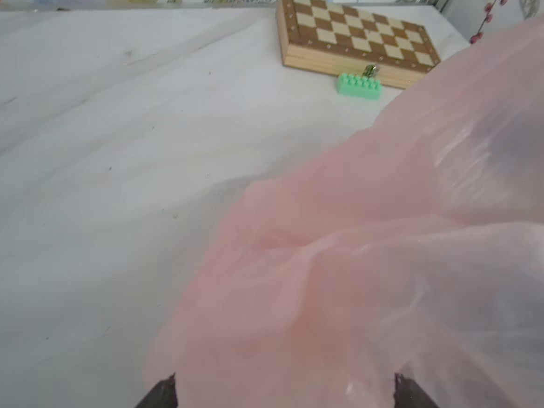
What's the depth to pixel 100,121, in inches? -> Roughly 12.0 inches
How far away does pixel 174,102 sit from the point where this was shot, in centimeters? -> Roughly 33.8 centimeters
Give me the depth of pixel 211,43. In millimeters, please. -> Roughly 405 millimeters
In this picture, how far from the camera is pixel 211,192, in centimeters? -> Roughly 29.0 centimeters
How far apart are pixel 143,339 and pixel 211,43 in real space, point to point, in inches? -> Roughly 13.1 inches
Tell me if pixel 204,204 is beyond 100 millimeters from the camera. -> Yes
